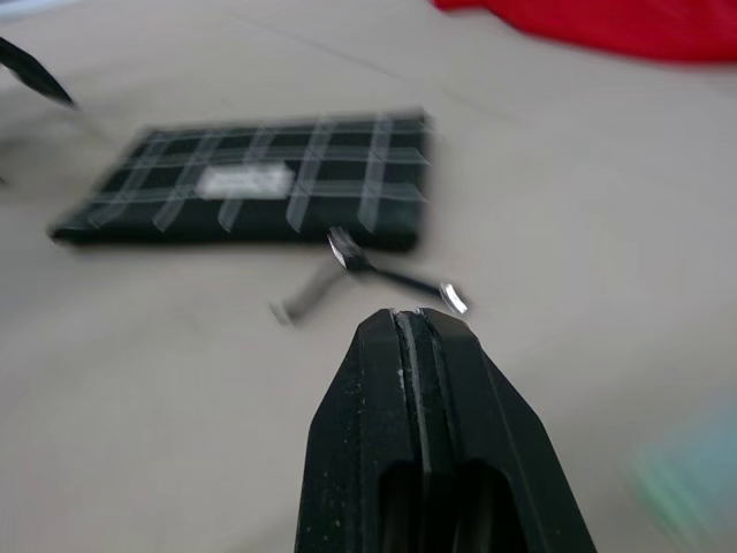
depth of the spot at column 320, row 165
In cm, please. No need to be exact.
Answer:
Depth: 26 cm.
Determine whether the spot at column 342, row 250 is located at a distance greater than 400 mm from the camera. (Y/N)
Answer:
N.
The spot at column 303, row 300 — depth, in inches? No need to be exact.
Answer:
The camera is 8 in from the spot at column 303, row 300.
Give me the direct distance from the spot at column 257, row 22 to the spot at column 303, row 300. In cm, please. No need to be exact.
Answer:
The distance is about 43 cm.
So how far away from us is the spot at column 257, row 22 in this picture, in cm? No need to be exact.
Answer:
The depth is 51 cm.
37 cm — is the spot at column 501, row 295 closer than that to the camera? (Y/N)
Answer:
Y.
